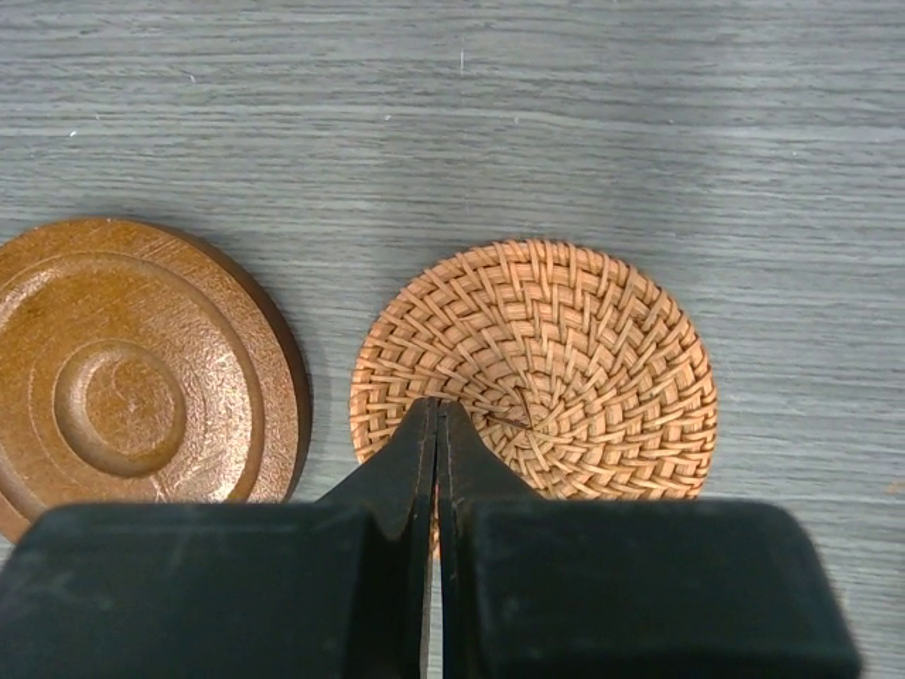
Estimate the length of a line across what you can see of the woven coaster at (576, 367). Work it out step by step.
Actual size ≈ 9.2 cm
Edges: (370, 334), (715, 401)
Size in pixels = √((715 - 370)² + (401 - 334)²) = 351 px
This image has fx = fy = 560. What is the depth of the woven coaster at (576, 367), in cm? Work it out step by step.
Depth = focal length × actual size / size in pixels = 560 × 9.2 / 351 = 14.7 cm
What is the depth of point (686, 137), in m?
0.139
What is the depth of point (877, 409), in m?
0.145
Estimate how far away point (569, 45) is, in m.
0.139
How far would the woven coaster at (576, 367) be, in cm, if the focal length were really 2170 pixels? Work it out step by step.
Depth = focal length × actual size / size in pixels = 2170 × 9.2 / 351 = 56.9 cm
